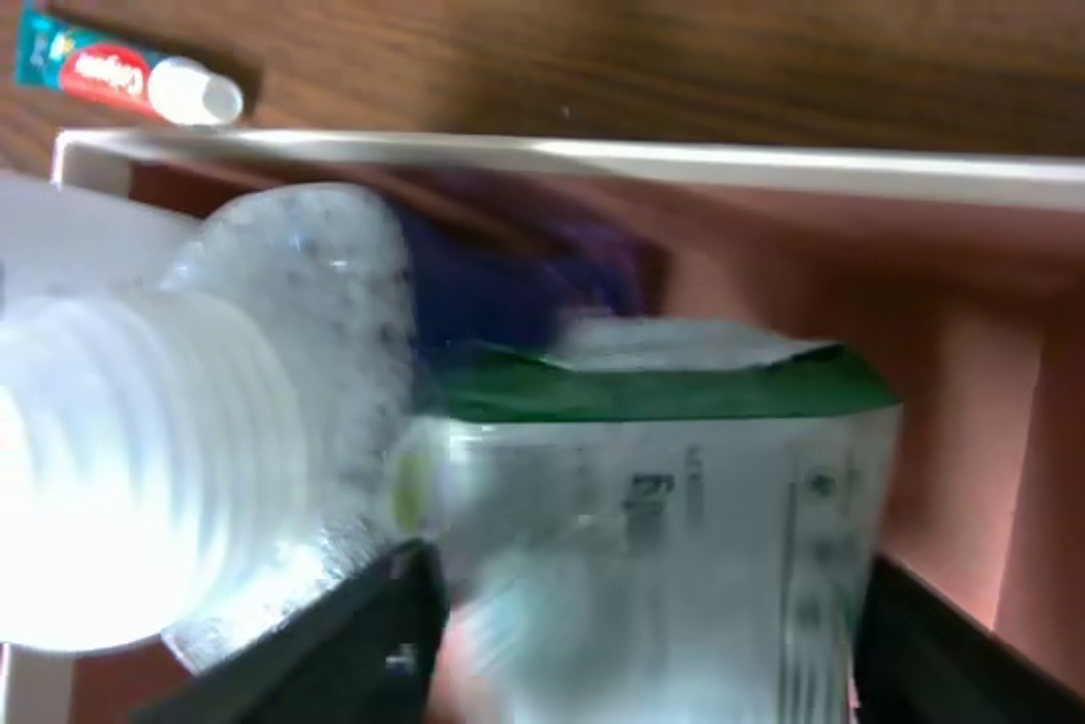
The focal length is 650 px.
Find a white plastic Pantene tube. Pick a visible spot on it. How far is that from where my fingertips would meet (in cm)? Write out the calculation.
Where the fingertips would meet: pixel (635, 598), depth ≈ 9.5 cm
White plastic Pantene tube: pixel (153, 433), depth ≈ 7.1 cm
Forward = object depth − fingertip depth = 7.1 − 9.5 = -2.4 cm
Right of the fingertips ≈ -5.3 cm
Down from the fingertips ≈ -2.7 cm
Distance = √(forward² + right² + down²) = √((-2.4)² + (-5.3)² + (-2.7)²) = 6.4 cm
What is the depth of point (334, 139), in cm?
10.4
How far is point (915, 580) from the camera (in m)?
0.081
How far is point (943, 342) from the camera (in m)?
0.151
